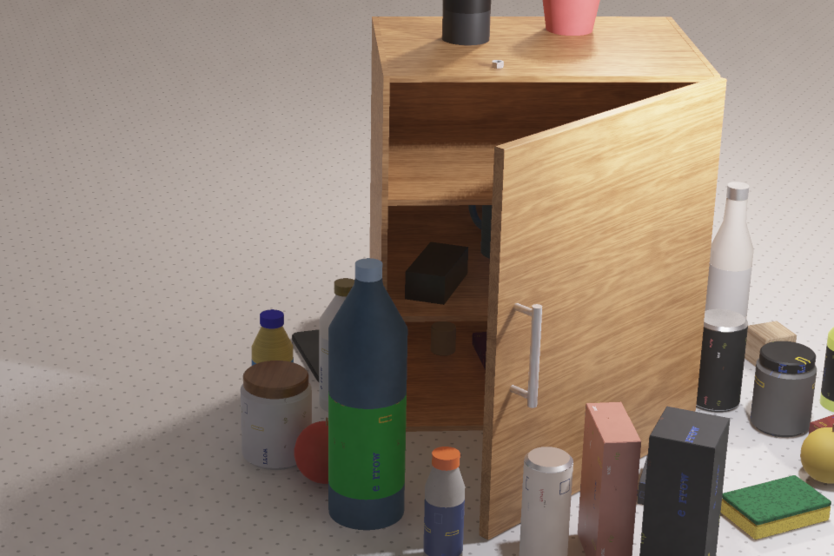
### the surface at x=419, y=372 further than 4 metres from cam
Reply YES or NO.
NO.

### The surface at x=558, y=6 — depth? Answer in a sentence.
Relative to the camera, the surface at x=558, y=6 sits at a depth of 2.2 metres.

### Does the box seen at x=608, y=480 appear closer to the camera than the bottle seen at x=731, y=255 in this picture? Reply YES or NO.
YES.

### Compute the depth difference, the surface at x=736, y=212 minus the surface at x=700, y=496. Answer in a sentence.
The surface at x=736, y=212 is farther from the camera than the surface at x=700, y=496 by 0.6 metres.

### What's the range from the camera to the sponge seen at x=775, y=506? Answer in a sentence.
Along the camera's viewing axis, the sponge seen at x=775, y=506 is 2.0 metres out.

